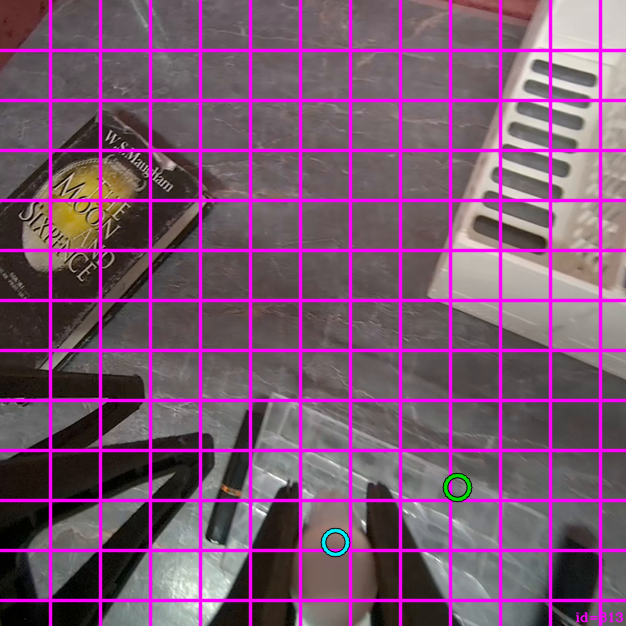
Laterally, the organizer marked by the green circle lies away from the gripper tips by 0.086 m to the right.
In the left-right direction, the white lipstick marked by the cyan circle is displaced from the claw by 0.001 m to the right.
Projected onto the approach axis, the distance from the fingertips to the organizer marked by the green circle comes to 0.099 m.
